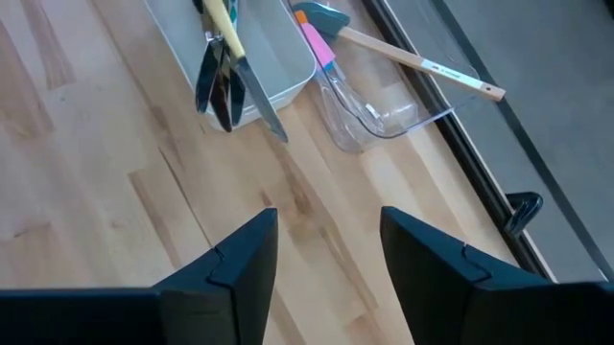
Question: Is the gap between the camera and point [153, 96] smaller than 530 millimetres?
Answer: yep

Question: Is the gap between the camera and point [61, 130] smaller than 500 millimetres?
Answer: yep

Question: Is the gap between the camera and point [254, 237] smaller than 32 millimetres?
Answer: nope

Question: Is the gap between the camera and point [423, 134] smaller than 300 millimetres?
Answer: nope

